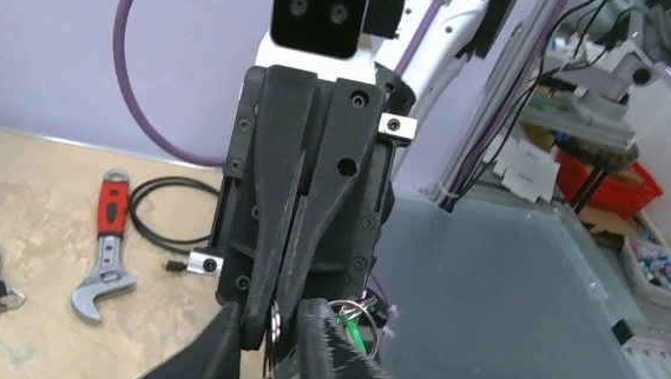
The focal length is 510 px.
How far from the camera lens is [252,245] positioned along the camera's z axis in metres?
0.203

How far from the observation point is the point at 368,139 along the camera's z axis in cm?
20.0

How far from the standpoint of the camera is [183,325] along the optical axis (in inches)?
21.08

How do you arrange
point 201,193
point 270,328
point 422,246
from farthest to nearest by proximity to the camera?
1. point 422,246
2. point 201,193
3. point 270,328

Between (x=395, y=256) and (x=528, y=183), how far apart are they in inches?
17.18

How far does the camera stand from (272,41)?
23.3 cm

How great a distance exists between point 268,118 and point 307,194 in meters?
0.038

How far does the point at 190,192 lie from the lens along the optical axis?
2.336ft

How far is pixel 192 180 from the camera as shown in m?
0.726

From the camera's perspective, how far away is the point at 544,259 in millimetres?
854

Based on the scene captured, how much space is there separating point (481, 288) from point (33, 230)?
1.966 ft

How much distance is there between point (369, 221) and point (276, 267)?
0.074 m

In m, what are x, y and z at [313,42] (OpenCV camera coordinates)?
(-0.011, -0.066, 0.234)

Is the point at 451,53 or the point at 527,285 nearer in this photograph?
the point at 451,53

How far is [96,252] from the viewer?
574 mm

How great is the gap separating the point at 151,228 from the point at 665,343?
0.748m

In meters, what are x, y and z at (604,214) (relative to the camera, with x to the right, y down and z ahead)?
(1.421, 0.139, 2.760)

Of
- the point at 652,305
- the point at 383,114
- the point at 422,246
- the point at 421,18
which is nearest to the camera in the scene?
the point at 383,114

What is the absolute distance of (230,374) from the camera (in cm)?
8.6

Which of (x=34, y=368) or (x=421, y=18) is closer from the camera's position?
(x=421, y=18)

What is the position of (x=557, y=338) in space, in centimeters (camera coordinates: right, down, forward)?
(30.8, 20.8, 70.9)

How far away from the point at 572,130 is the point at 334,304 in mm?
1320
